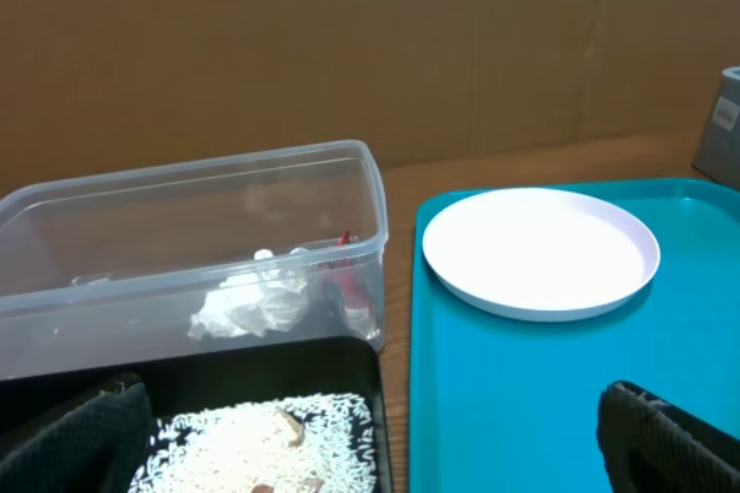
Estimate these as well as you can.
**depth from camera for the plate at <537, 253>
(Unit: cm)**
40.6 centimetres

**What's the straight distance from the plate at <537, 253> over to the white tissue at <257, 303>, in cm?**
24.5 centimetres

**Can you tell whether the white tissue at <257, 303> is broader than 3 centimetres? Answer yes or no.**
yes

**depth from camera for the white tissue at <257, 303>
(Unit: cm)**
28.4 centimetres

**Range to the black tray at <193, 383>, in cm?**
28.9 centimetres

